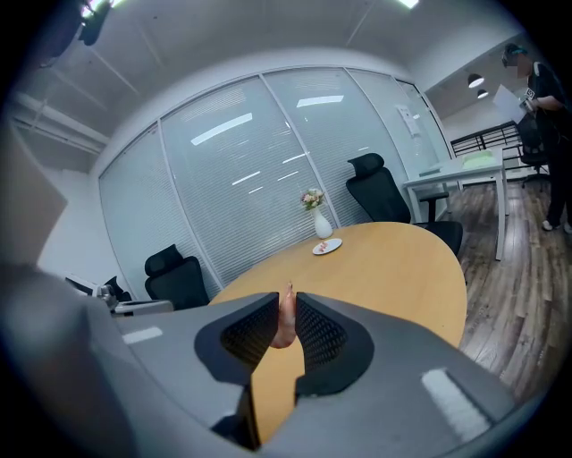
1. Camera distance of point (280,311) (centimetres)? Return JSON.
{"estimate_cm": 10.0}
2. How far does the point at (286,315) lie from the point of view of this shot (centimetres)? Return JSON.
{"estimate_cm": 9.9}
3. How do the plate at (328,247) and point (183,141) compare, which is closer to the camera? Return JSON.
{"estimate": "plate at (328,247)"}
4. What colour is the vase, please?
The vase is white.
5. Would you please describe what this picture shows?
A gripper holds a small pinkish object in front of a rounded table with a vase of flowers and a plate, in an office with chairs, glass partitions and a person standing at the right.
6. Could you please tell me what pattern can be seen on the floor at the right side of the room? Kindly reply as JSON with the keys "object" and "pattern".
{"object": "floor", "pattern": "wood-grain planks"}
